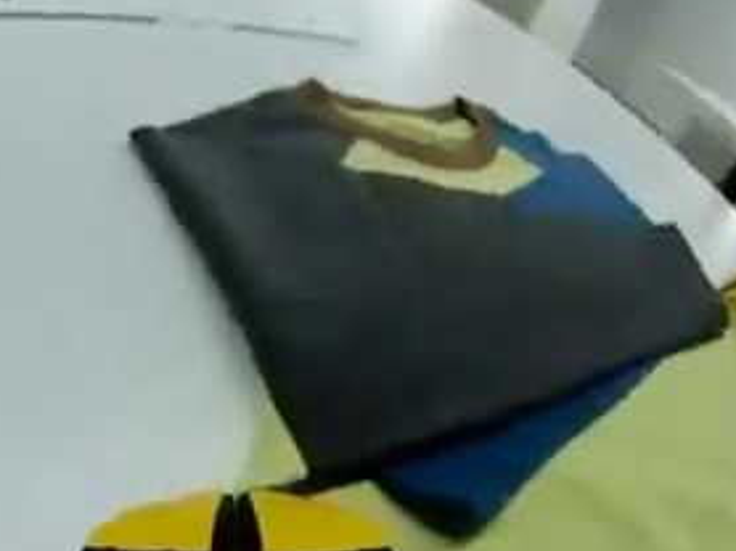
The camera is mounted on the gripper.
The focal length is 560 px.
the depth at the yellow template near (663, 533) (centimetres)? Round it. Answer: around 17 cm
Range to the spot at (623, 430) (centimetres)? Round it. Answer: around 20 cm
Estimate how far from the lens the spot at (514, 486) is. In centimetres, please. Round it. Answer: around 16 cm
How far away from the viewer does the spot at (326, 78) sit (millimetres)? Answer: around 335 mm
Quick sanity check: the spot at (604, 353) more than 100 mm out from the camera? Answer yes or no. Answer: yes
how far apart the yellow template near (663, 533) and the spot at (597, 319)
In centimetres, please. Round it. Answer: around 10 cm
